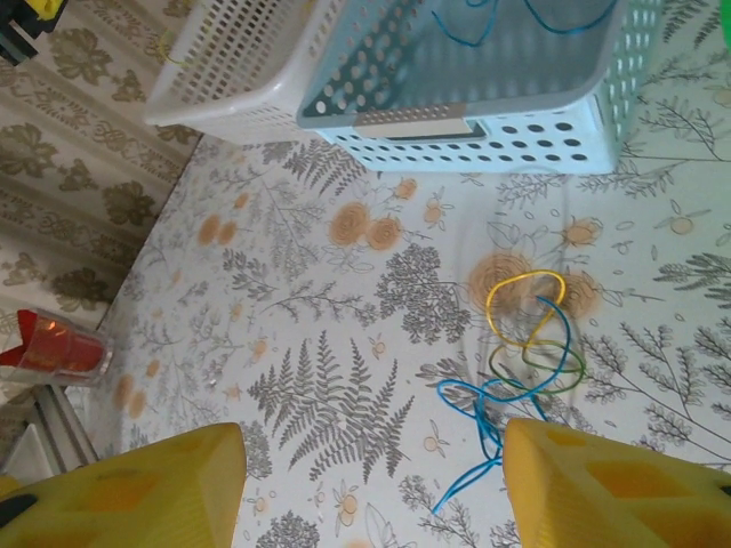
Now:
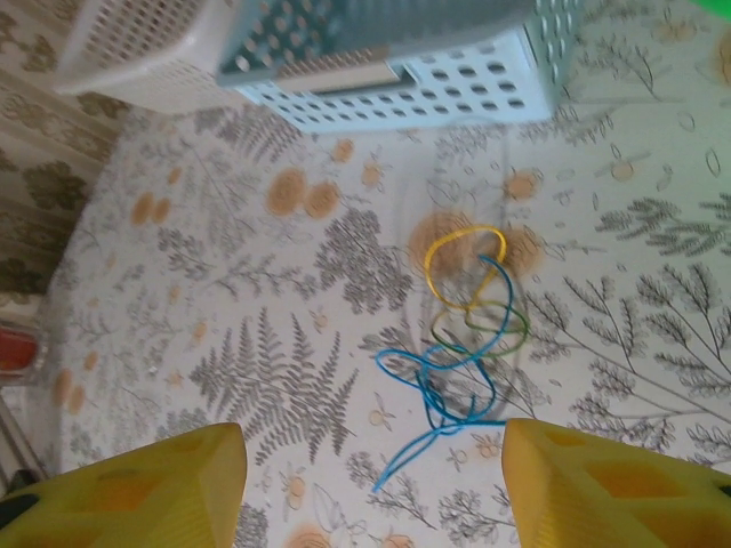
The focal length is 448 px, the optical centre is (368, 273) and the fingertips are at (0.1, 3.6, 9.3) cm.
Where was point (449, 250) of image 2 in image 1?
[508, 290]
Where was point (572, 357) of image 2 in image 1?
[628, 400]
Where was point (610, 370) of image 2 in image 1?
[666, 415]
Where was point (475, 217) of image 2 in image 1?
[534, 260]
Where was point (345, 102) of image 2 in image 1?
[415, 146]
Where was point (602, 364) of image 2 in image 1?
[658, 409]
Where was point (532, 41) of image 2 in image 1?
[601, 105]
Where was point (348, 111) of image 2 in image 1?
[416, 154]
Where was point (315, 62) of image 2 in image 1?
[394, 112]
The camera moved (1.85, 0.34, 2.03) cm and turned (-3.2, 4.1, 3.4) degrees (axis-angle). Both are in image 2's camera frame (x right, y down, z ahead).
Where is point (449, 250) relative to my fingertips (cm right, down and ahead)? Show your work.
In image 1: (508, 290)
Lens distortion: small
Corrected for the turn = (508, 290) rotated by (3.2, -4.1, -3.4) degrees = (474, 258)
Parallax in x = 474 - 449 = 25 px
Pixels from centre = 474 - 368 = 106 px
Depth = (focal length · move right - pixels from centre · move ahead) / parallax = (448 · 1.85 - 106 · 2.03) / 25 = (828.8 - 215.18) / 25 = 613.62 / 25 = 24.5 cm
Right of the camera = (x - centre x) · depth / focal length = (449 - 368) · 24.5 / 448 = 4.4 cm
Down from the camera = (y - centre y) · depth / focal length = (250 - 273) · 24.5 / 448 = -1.3 cm
From the fingertips = (right, down, depth) - fingertips = (4.4, -1.3, 24.5) - (0.1, 3.6, 9.3) = (4.3, -4.9, 15.2) cm
Between the fingers? no
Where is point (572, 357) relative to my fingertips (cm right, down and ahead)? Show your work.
In image 1: (628, 400)
Lens distortion: small
Corrected for the turn = (628, 400) rotated by (3.2, -4.1, -3.4) degrees = (590, 355)
Parallax in x = 590 - 572 = 18 px
Pixels from centre = 590 - 368 = 222 px
Depth = (focal length · move right - pixels from centre · move ahead) / parallax = (448 · 1.85 - 222 · 2.03) / 18 = (828.8 - 450.66) / 18 = 378.14 / 18 = 21.0 cm
Right of the camera ≈ 9.7 cm
Down from the camera ≈ 4.0 cm
From the fingertips = (right, down, depth) - fingertips = (9.7, 4.0, 21.0) - (0.1, 3.6, 9.3) = (9.6, 0.4, 11.7) cm
Between the fingers? no
